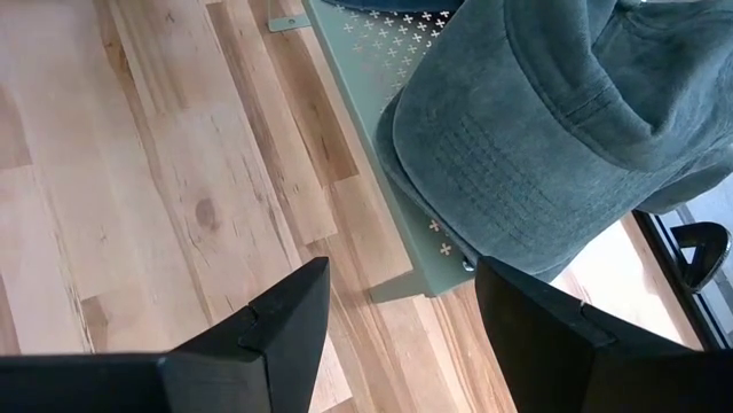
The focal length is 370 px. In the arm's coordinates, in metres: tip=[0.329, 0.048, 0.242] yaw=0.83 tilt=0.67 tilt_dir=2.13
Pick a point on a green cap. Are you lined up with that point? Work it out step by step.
Green cap: pixel (538, 137)
Spot straight below the gripper: (327, 300)
Gap right in the image ≈ 0.079 m
Gap up in the image ≈ 0.071 m
Image right, in the arm's axes = (cos(yaw), sin(yaw)) = (cos(0.83), sin(0.83)) = (0.675, 0.738)
Image up, in the arm's axes = (-sin(yaw), cos(yaw)) = (-0.738, 0.675)
Move = gap right × image right + gap up × image up = 0.079 × (0.675, 0.738) + 0.071 × (-0.738, 0.675) = (0.001, 0.106) m
Target = tip + move = (0.329, 0.048) + (0.001, 0.106) = (0.330, 0.154) m
Length of the move = √(0.001² + 0.106²) = 0.106 m
Lined up (within 0.02 m)? 0.106 ≥ 0.02, so no
